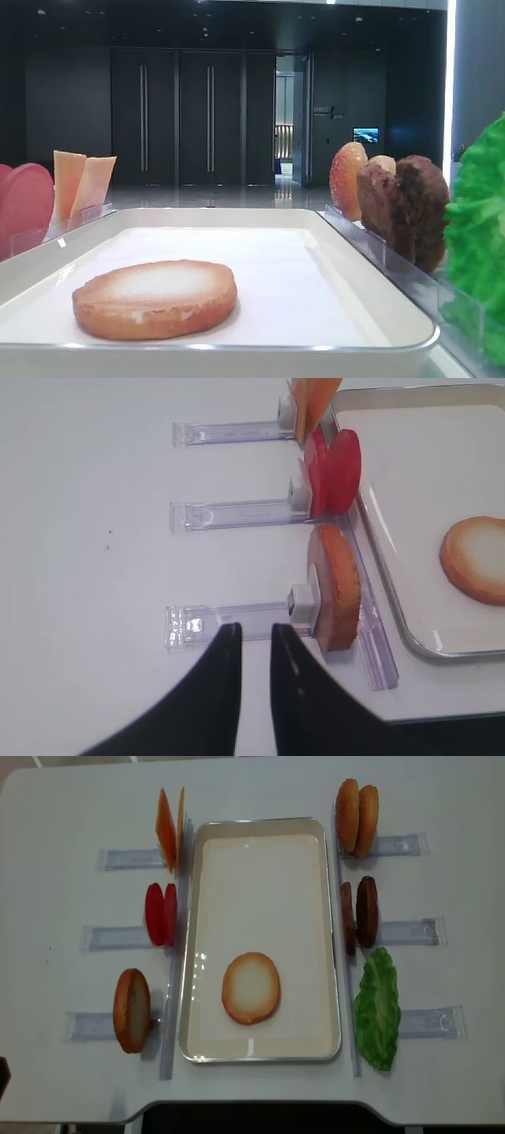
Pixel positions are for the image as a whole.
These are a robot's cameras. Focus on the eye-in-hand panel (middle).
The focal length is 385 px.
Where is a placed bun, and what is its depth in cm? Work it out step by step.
Position in the image: (478, 558)
Endpoints: (471, 517), (471, 597)
Size in the image = 597 − 517 = 80 px
Actual size ≈ 7.4 cm
Distance = focal length × actual size / size in the image = 385 × 7.4 / 80 = 35.6 cm
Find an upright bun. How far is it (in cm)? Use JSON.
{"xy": [334, 586], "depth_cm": 25.5}
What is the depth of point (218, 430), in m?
0.457
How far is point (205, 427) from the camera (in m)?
0.459
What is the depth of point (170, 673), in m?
0.319
